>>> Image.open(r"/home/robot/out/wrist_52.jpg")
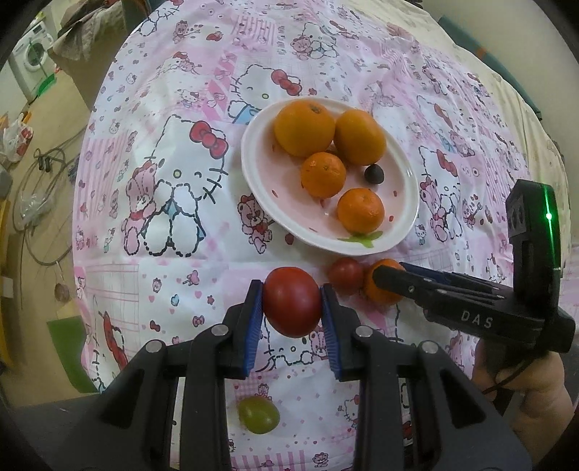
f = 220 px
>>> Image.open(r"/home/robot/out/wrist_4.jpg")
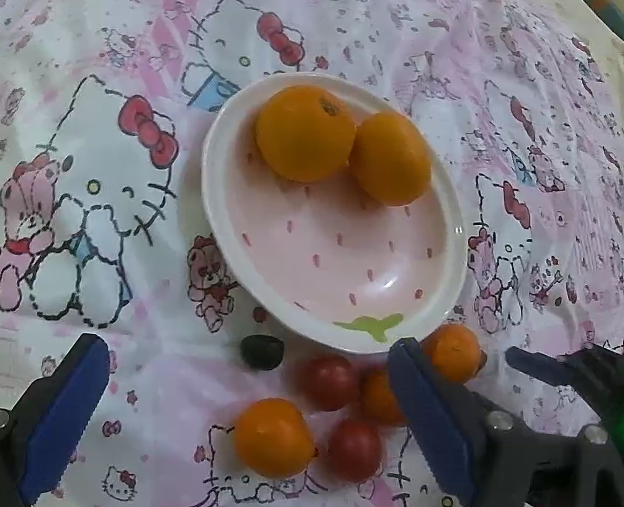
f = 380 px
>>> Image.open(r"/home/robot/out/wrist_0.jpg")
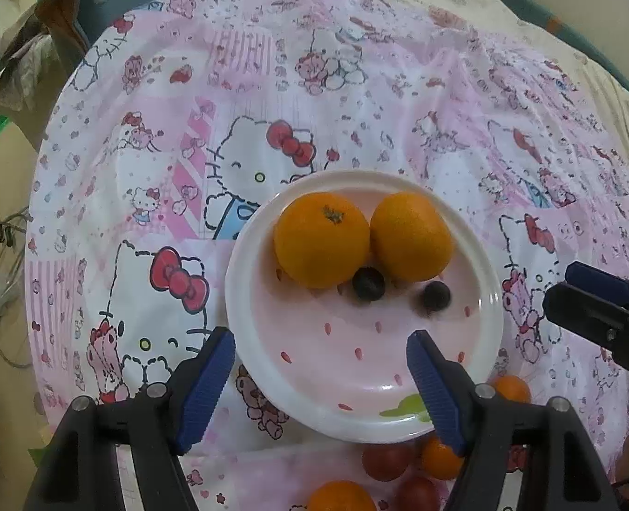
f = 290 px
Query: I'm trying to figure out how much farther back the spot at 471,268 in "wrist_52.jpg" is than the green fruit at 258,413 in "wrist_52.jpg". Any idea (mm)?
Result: Relative to the green fruit at 258,413 in "wrist_52.jpg", the spot at 471,268 in "wrist_52.jpg" is further back by 107 mm.
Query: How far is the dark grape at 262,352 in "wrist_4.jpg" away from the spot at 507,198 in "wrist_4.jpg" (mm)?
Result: The distance of the dark grape at 262,352 in "wrist_4.jpg" from the spot at 507,198 in "wrist_4.jpg" is about 268 mm.
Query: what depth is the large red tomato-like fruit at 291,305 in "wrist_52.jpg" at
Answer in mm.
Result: From the look of it, the large red tomato-like fruit at 291,305 in "wrist_52.jpg" is 102 mm from the camera.
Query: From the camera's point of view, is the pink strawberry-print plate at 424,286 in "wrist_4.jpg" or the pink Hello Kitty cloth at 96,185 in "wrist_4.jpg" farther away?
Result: Between the pink Hello Kitty cloth at 96,185 in "wrist_4.jpg" and the pink strawberry-print plate at 424,286 in "wrist_4.jpg", the greater distance from the camera belongs to the pink strawberry-print plate.
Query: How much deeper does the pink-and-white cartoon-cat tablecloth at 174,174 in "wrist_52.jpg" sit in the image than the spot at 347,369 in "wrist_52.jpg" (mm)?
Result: Along the depth axis, the pink-and-white cartoon-cat tablecloth at 174,174 in "wrist_52.jpg" lies beyond the spot at 347,369 in "wrist_52.jpg" by 106 mm.
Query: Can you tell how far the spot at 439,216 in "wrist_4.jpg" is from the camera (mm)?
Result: From the look of it, the spot at 439,216 in "wrist_4.jpg" is 286 mm from the camera.
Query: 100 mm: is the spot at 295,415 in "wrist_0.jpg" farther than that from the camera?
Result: yes
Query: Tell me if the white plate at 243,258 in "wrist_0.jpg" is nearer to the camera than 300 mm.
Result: yes
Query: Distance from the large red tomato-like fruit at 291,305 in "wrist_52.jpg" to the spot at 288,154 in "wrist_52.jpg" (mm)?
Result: From the spot at 288,154 in "wrist_52.jpg" to the large red tomato-like fruit at 291,305 in "wrist_52.jpg" it is 168 mm.
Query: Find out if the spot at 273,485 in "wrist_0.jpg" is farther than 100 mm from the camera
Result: yes
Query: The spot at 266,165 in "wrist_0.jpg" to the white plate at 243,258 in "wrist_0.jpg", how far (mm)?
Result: The spot at 266,165 in "wrist_0.jpg" and the white plate at 243,258 in "wrist_0.jpg" are 94 mm apart.
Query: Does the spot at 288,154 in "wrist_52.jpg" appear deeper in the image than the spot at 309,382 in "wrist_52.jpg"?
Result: yes
